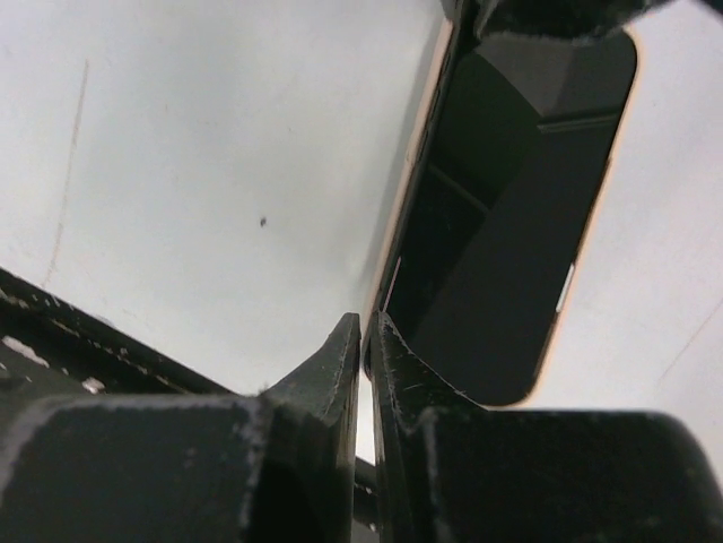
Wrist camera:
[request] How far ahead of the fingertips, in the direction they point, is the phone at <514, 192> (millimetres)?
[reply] 44 mm
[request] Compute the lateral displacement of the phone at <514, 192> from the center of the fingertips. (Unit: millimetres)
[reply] 59 mm to the right
